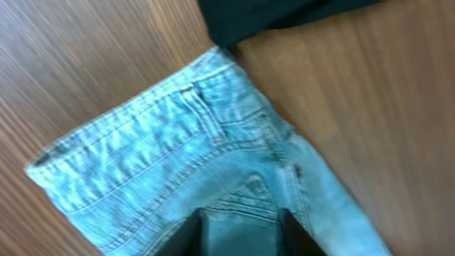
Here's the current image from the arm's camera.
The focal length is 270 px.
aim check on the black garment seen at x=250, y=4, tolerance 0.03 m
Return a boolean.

false

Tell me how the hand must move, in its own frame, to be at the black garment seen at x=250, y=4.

0.004 m to the right / 0.067 m up / 0.093 m forward

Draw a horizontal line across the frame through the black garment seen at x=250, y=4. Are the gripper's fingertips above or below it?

below

